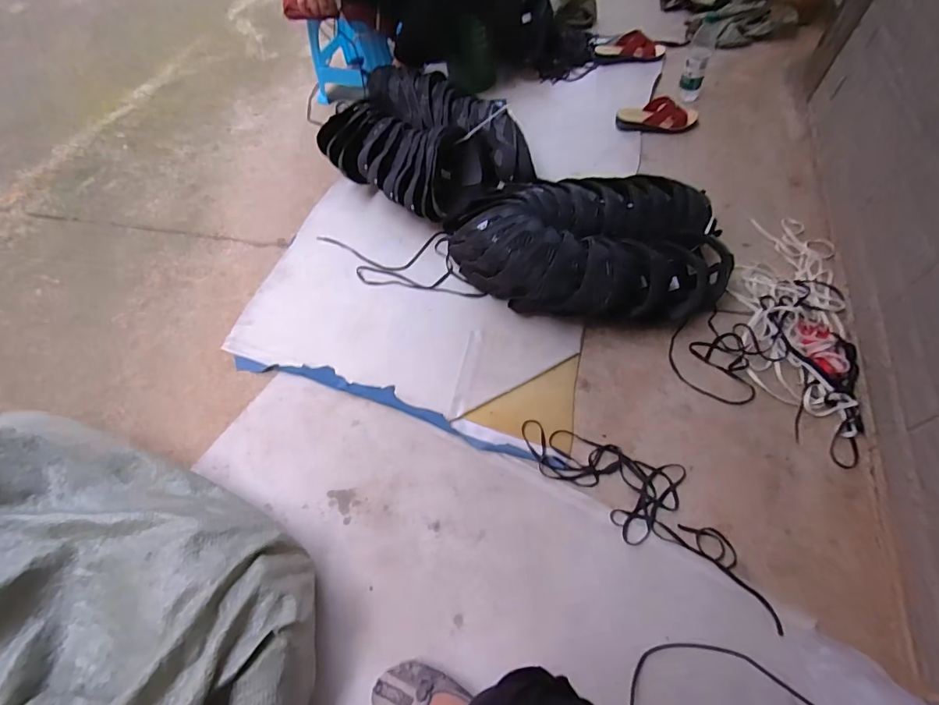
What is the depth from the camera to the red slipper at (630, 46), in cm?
150.7
